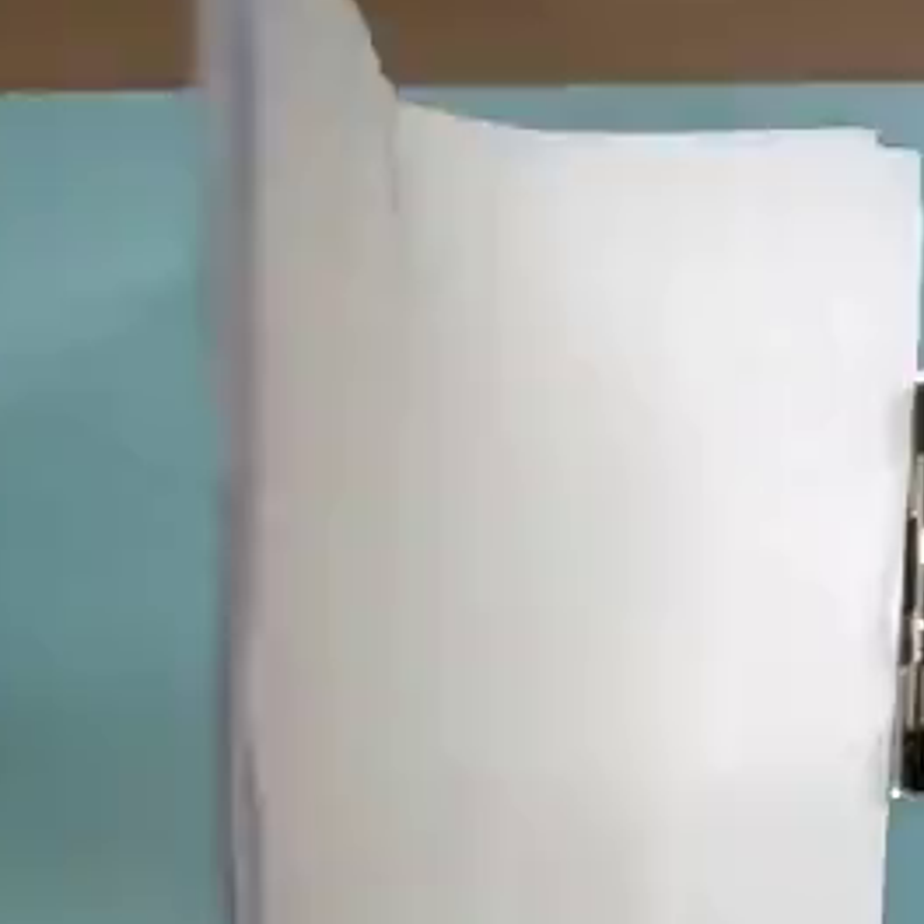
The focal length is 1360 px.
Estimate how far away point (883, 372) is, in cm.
29.6
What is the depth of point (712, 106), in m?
0.284
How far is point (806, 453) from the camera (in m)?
0.297
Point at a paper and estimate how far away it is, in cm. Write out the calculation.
Pixel: (575, 393)
Opposite edges: (232, 543), (902, 496)
Apparent size = √((902 − 232)² + (543 − 496)²) = 672 px
Physical size ≈ 14.8 cm
Depth = focal length × physical size / apparent size = 1360 × 14.8 / 672 = 30.0 cm
